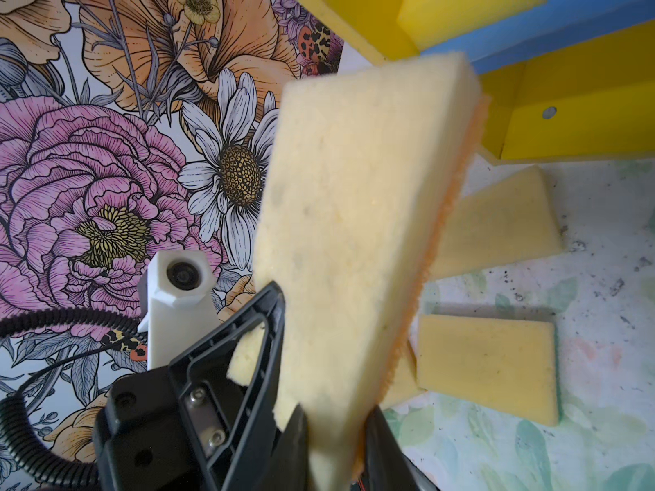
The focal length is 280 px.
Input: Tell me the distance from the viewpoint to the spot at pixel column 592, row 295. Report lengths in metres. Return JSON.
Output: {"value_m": 0.197}
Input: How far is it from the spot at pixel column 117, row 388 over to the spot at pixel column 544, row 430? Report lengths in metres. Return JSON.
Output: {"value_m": 0.288}
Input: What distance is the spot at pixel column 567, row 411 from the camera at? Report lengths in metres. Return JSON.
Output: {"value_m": 0.196}
